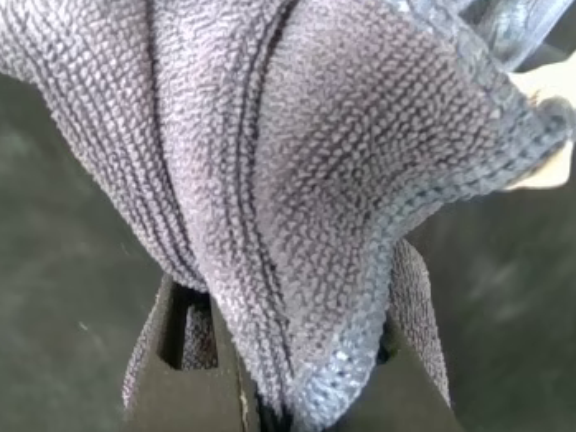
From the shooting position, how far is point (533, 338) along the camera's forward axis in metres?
0.18

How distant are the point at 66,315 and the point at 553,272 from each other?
0.15 m

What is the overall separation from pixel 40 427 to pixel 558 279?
0.549 feet

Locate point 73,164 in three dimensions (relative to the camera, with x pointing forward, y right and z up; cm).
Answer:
(14.2, -6.0, 1.5)

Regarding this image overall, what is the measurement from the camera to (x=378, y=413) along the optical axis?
3.06 inches

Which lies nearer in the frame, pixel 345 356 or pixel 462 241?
pixel 345 356

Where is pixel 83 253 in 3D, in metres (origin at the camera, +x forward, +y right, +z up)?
(0.148, -0.059, -0.011)

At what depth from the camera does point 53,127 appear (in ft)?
0.46

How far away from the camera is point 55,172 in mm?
142

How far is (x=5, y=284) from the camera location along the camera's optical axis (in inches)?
5.72

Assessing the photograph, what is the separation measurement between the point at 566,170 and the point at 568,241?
0.072ft

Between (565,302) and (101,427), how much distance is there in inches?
5.92

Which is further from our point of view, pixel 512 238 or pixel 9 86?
pixel 512 238

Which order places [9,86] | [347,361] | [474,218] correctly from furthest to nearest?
[474,218]
[9,86]
[347,361]

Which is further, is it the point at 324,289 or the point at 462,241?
the point at 462,241

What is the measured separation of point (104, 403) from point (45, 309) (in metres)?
0.04

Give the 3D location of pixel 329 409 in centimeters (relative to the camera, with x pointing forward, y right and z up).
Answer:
(7.7, 0.6, -2.8)

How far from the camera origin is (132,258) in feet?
0.49

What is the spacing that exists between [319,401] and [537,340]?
12.7 cm

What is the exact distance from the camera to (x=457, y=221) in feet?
0.54

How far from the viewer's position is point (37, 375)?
0.15 m

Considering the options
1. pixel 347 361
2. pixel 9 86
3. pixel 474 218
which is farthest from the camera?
pixel 474 218

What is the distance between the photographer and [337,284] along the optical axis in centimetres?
8.1
